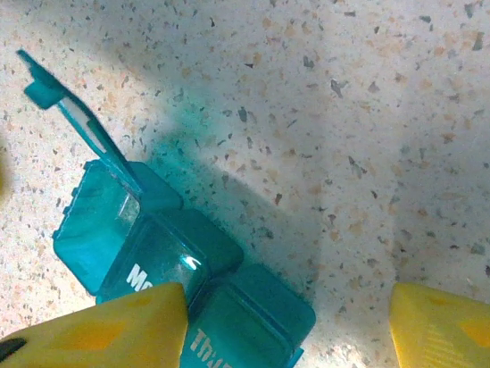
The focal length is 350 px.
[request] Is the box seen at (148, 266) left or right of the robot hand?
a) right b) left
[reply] b
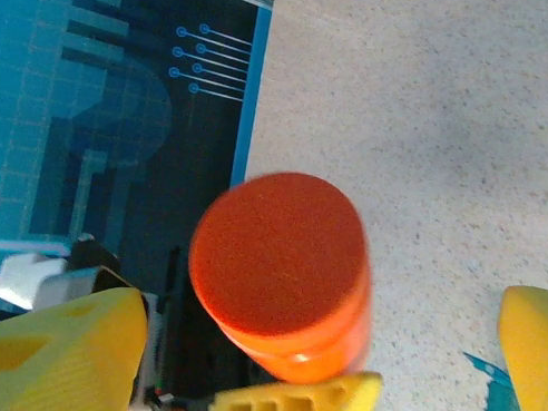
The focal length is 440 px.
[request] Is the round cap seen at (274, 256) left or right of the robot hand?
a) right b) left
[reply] b
